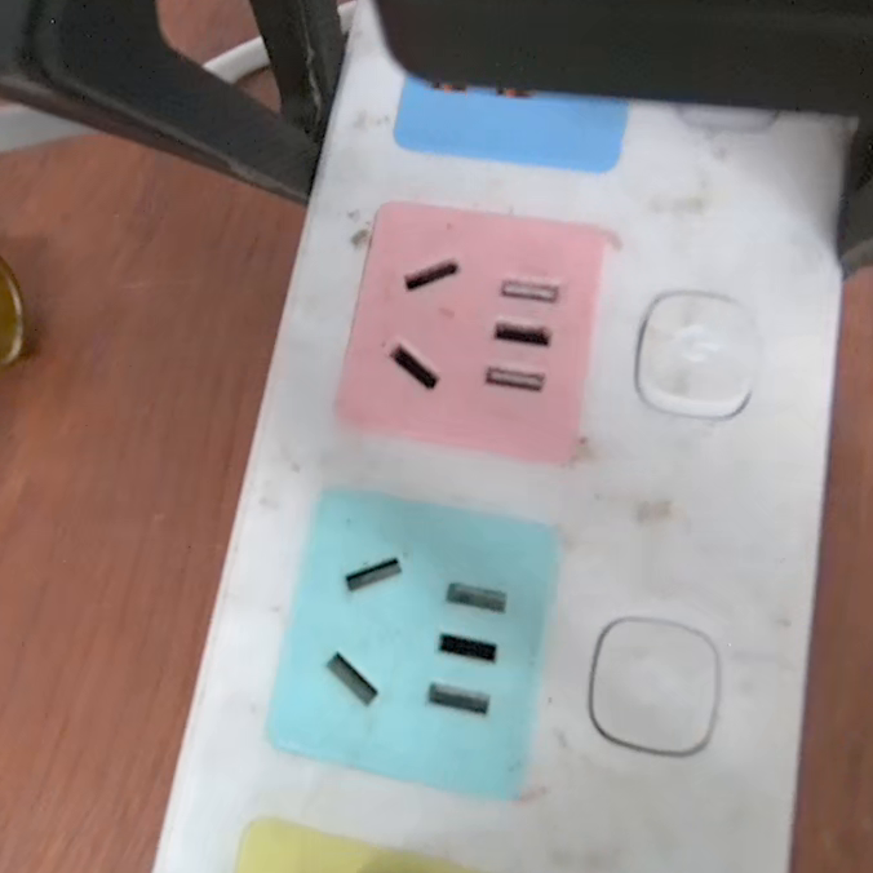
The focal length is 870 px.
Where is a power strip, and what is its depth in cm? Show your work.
Location: (500, 690)
Opposite edges: (206, 650), (794, 783)
Size in pixels = √((794 - 206)² + (783 - 650)²) = 603 px
Actual size ≈ 7.6 cm
Distance from the camera = focal length · actual size / size in pixels = 870 · 7.6 / 603 = 11.0 cm
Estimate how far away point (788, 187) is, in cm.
12.3
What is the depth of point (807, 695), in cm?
13.7
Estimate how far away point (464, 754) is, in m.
0.110
